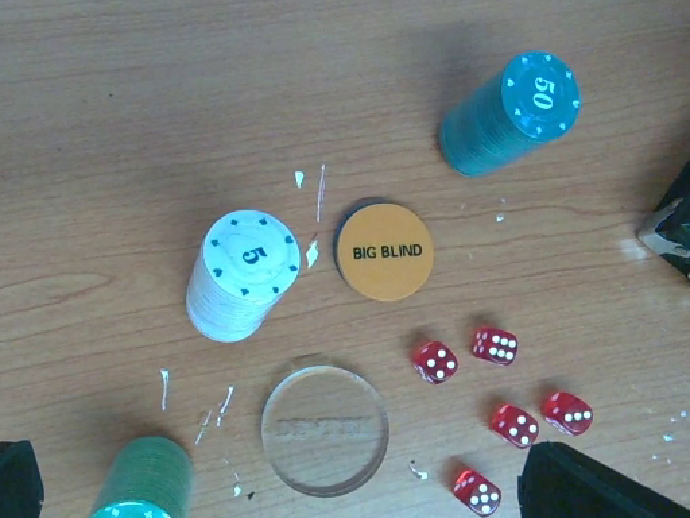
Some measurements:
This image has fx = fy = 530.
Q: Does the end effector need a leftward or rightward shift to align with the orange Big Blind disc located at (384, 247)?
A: Right
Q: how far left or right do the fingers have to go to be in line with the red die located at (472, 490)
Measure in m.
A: Right: 0.090 metres
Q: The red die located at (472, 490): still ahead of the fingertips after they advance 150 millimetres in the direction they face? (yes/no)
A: No
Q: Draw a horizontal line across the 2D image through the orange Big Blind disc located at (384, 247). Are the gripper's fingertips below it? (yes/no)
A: Yes
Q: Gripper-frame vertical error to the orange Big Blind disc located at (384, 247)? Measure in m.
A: Down: 0.021 metres
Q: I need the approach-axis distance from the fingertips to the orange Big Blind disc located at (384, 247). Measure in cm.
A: 17.2 centimetres
